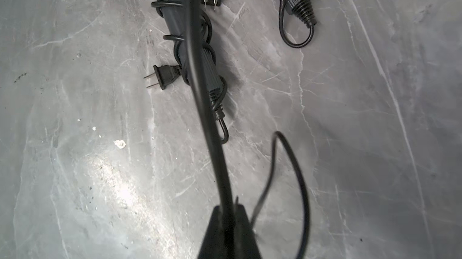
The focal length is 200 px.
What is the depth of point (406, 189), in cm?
23.0
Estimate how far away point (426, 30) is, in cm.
26.6
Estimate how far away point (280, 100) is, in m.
0.249
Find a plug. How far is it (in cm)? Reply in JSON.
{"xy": [168, 73], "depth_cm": 24.2}
